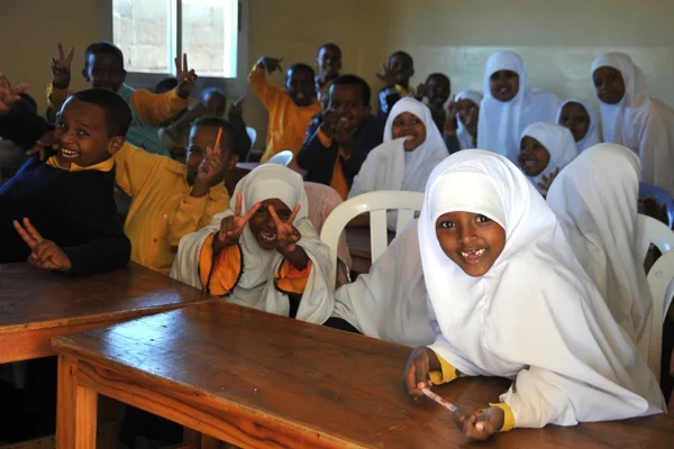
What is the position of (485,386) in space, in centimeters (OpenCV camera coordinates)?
(31, 34, 165)

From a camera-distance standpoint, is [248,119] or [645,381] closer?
[645,381]

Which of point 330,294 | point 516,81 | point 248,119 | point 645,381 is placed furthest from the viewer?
point 248,119

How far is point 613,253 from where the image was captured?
2.63 metres

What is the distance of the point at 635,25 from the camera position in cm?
595

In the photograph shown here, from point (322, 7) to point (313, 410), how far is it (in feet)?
22.9

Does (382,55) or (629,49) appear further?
(382,55)

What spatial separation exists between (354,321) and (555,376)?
1.03m

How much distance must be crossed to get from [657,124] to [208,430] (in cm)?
453

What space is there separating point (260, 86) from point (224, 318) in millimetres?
4326

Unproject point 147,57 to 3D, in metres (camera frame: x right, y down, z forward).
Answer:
(-1.64, -1.44, 6.83)

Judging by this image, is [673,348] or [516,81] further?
[516,81]

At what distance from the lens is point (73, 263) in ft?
7.45

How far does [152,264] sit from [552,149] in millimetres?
2328

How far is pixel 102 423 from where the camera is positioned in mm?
2338

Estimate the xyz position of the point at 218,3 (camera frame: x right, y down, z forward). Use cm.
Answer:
(-109, -203, 726)

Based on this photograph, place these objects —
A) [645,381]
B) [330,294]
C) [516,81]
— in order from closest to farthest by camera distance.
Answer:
1. [645,381]
2. [330,294]
3. [516,81]

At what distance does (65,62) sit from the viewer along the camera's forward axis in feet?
14.2

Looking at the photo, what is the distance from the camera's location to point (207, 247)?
2.55 metres

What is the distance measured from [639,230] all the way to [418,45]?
5.28 m

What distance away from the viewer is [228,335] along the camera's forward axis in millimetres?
1890

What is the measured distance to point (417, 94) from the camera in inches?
257

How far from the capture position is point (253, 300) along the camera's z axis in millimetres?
2682
